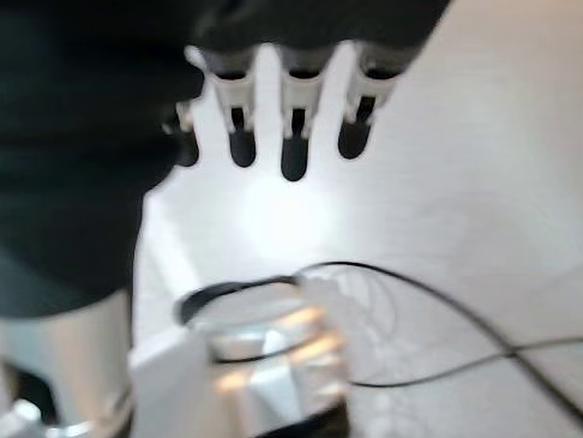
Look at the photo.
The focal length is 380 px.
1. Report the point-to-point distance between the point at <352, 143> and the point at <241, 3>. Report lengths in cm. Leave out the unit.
11
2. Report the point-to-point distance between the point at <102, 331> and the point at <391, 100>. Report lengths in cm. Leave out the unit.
64
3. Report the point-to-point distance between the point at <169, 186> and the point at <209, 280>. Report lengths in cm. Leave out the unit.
17
